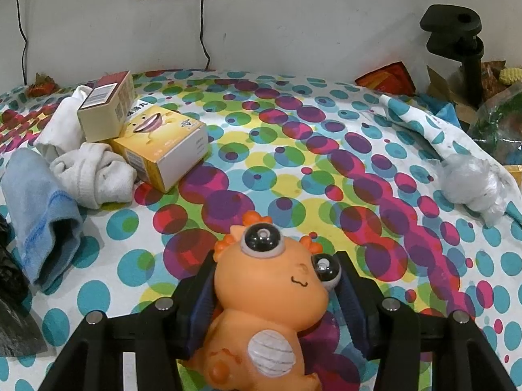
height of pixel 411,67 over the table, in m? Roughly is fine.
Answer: 0.05 metres
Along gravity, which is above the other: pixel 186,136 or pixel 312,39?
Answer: pixel 312,39
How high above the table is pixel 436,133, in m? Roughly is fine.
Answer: 0.03 metres
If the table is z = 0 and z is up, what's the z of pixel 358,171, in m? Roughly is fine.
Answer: 0.00 metres
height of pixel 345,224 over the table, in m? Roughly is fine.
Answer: 0.00 metres
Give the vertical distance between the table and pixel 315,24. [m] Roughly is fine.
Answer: 0.08 metres
